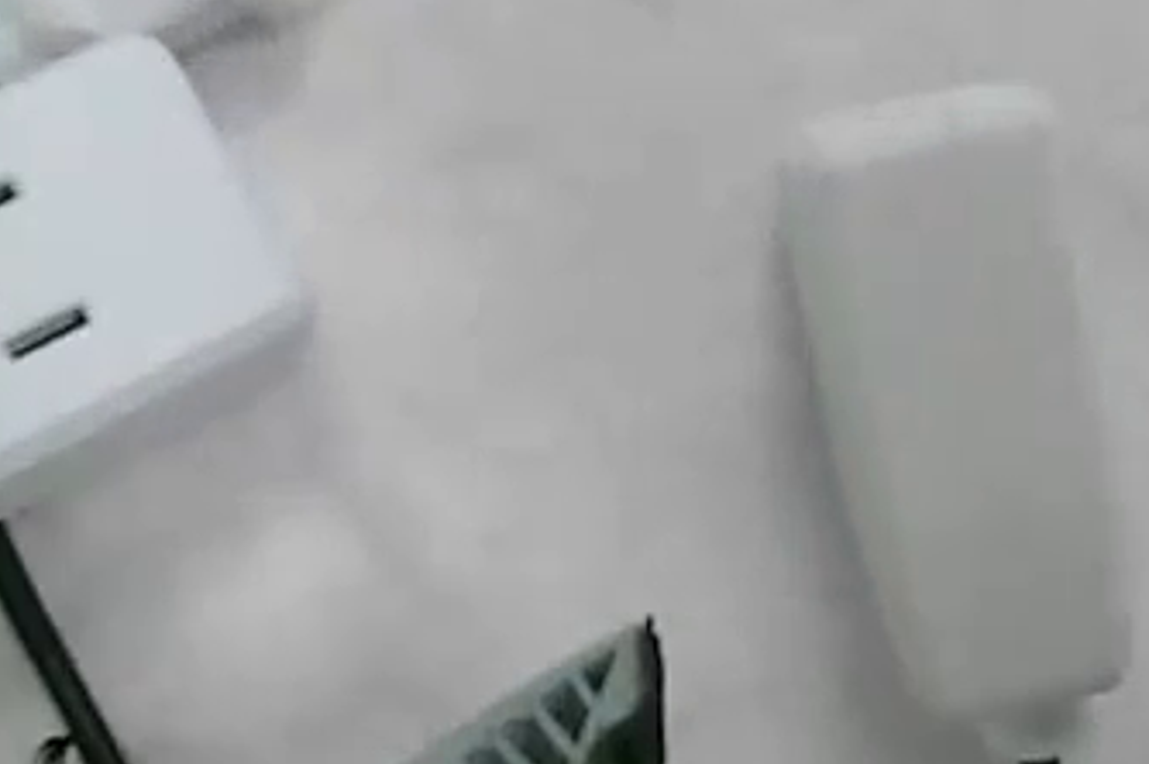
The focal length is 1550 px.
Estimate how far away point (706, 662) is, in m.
0.162
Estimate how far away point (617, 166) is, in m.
0.161
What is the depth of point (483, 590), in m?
0.164
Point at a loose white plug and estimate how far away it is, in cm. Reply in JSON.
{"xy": [937, 373], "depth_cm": 15.4}
